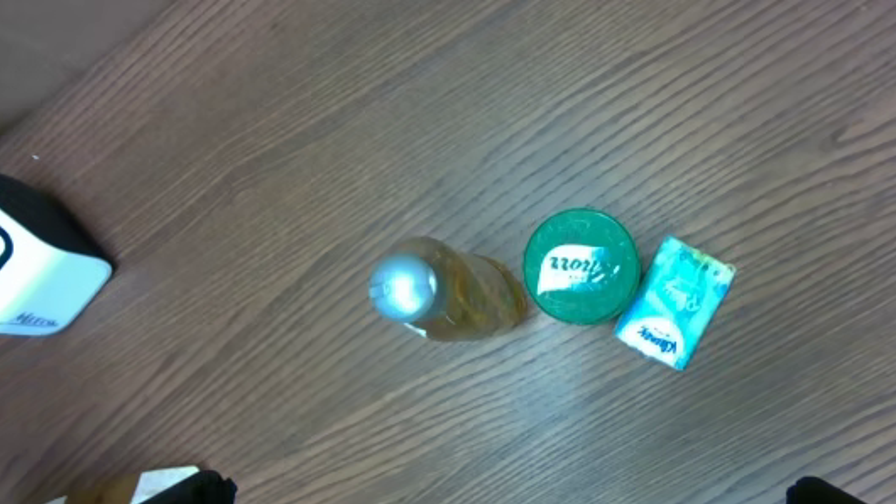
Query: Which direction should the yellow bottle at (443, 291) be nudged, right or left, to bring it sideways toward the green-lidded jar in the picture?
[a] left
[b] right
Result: b
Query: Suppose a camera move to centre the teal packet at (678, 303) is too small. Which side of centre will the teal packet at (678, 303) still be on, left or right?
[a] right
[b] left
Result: a
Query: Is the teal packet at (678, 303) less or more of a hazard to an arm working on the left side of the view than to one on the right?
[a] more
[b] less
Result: b
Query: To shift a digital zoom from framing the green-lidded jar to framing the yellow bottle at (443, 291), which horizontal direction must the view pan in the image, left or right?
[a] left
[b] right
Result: a
